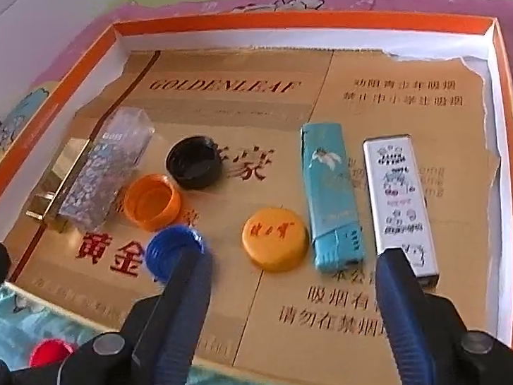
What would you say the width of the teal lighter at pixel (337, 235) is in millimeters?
About 22 millimetres.
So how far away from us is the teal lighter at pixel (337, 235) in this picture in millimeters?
I'd say 188 millimetres.
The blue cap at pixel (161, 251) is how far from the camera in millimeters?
Somewhere near 201 millimetres.
